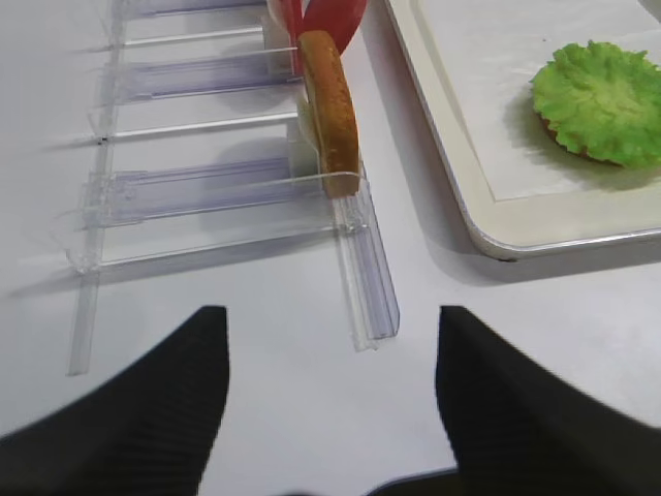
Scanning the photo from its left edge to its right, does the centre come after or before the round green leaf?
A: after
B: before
B
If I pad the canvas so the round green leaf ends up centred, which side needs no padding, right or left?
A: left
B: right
A
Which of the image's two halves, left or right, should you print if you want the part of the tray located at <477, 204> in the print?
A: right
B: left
A
